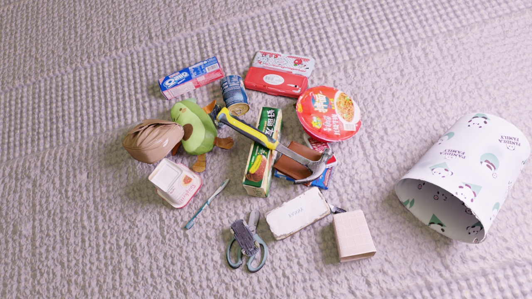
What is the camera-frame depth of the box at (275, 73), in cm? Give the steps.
Edges: (245, 75), (307, 85)
Real size across the line of sight ≈ 20.1 cm
Size in pixels = sqrt((307 - 245)^2 + (85 - 75)^2) = 63 px
Focal length ≈ 380 px
Depth = focal length * real size / size in pixels = 380 * 20.1 / 63 = 121.2 cm
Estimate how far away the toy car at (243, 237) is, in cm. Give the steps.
Edges: (234, 221), (254, 254)
Real size across the line of sight ≈ 10.6 cm
Size in pixels = sqrt((254 - 234)^2 + (254 - 221)^2) = 39 px
Depth = focal length * real size / size in pixels = 380 * 10.6 / 39 = 103.3 cm
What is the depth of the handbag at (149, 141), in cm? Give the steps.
Edges: (135, 159), (173, 121)
Real size across the line of sight ≈ 15.8 cm
Size in pixels = sqrt((173 - 135)^2 + (159 - 121)^2) = 54 px
Depth = focal length * real size / size in pixels = 380 * 15.8 / 54 = 111.2 cm
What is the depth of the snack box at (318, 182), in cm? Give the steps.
Edges: (274, 176), (337, 160)
Real size across the line of sight ≈ 18.6 cm
Size in pixels = sqrt((337 - 274)^2 + (176 - 160)^2) = 65 px
Depth = focal length * real size / size in pixels = 380 * 18.6 / 65 = 108.7 cm
